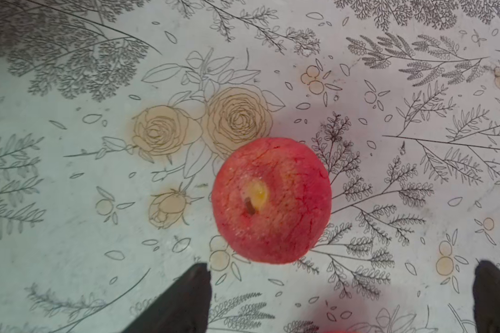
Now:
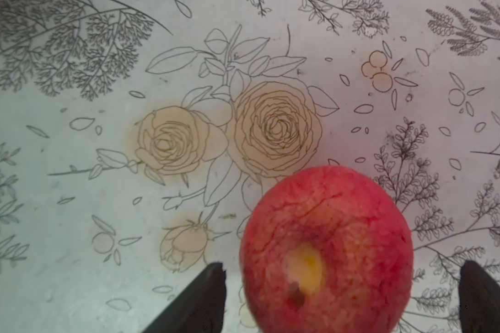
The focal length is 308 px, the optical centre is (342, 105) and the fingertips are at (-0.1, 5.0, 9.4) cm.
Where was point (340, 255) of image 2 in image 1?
[277, 181]
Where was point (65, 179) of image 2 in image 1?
[76, 160]
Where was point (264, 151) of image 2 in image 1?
[229, 137]
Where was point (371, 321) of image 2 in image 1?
[298, 220]
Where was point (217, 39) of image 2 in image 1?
[195, 58]
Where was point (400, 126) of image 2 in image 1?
[330, 118]
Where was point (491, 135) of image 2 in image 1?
[396, 124]
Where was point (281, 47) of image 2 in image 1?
[242, 63]
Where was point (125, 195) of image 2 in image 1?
[123, 171]
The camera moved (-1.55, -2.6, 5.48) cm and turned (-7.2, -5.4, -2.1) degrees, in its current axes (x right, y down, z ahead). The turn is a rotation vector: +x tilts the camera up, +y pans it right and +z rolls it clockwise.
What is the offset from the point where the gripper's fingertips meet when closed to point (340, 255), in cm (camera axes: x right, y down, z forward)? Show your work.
Same point in image 1: (277, 181)
Lens distortion: small
Corrected for the turn = (277, 181) rotated by (7.2, 5.4, 2.1) degrees = (306, 138)
Disparity in y = 138 - 255 = -117 px
Pixels from centre = 138 - 105 = 33 px
Depth = (focal length * move down - pixels from centre * move ahead) / disparity = (308 * (-2.6) - 33 * 5.48) / (-117) = (-800.8 - 180.84) / (-117) = -981.64 / (-117) = 8.4 cm
Right of the camera ≈ -0.1 cm
Down from the camera ≈ 3.8 cm
Offset = (right, down, depth) - fingertips = (-0.1, 3.8, 8.4) - (-0.1, 5.0, 9.4) = (0.0, -1.2, -1.0) cm
Is that point where the fingertips would close? maybe
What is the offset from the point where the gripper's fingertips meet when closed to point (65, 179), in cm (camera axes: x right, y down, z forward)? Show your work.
Same point in image 1: (76, 160)
Lens distortion: small
Corrected for the turn = (76, 160) rotated by (7.2, 5.4, 2.1) degrees = (125, 110)
Disparity in y = 110 - 179 = -69 px
Pixels from centre = 110 - 105 = 5 px
Depth = (focal length * move down - pixels from centre * move ahead) / disparity = (308 * (-2.6) - 5 * 5.48) / (-69) = (-800.8 - 27.4) / (-69) = -828.2 / (-69) = 12.0 cm
Right of the camera ≈ -10.8 cm
Down from the camera ≈ 2.7 cm
Offset = (right, down, depth) - fingertips = (-10.8, 2.7, 12.0) - (-0.1, 5.0, 9.4) = (-10.7, -2.3, 2.6) cm
Is that point where the fingertips would close? no
